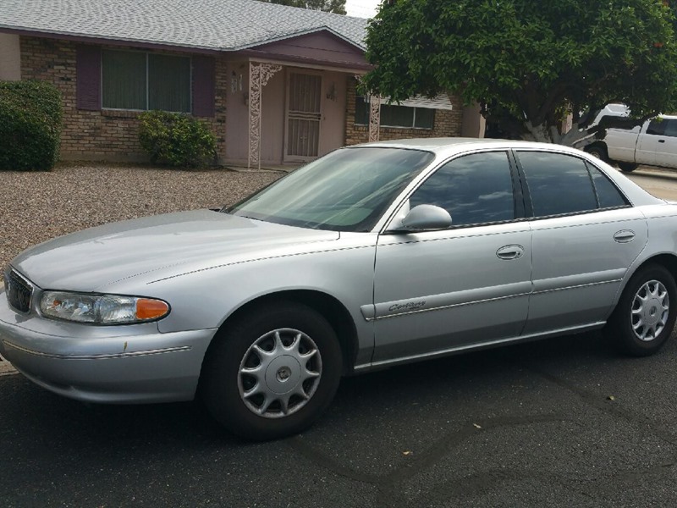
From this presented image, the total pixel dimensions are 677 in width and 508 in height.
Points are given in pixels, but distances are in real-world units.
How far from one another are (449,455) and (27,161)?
11.1 m

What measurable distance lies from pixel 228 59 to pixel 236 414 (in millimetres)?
14381

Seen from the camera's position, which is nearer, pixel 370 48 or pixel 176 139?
pixel 370 48

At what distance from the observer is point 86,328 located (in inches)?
131

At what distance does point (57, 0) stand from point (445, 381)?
15.9 metres

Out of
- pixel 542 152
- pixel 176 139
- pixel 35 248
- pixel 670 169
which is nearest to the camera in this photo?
pixel 35 248

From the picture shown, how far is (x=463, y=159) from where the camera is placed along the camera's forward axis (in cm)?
459

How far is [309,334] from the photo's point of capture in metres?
3.75

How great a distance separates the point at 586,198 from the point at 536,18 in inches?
252

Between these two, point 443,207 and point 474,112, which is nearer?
point 443,207

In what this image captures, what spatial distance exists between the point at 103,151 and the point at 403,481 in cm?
1403

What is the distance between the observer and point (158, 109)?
1636 cm

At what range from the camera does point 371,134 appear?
1783 cm

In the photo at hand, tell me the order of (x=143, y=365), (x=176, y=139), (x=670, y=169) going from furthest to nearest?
1. (x=670, y=169)
2. (x=176, y=139)
3. (x=143, y=365)

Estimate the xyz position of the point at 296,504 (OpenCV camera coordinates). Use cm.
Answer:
(-18, 106, 316)

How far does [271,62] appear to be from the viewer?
16188 millimetres

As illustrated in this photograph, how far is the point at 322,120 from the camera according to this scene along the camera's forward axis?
1872 cm

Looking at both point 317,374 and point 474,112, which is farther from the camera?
point 474,112

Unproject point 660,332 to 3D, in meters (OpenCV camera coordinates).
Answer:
(2.32, 0.56, 5.34)

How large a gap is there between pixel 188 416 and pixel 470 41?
805 centimetres

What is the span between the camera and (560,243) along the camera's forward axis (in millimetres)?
4719

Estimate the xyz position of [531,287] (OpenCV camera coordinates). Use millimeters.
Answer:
(1185, 206, 4570)

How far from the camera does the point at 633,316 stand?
5223mm
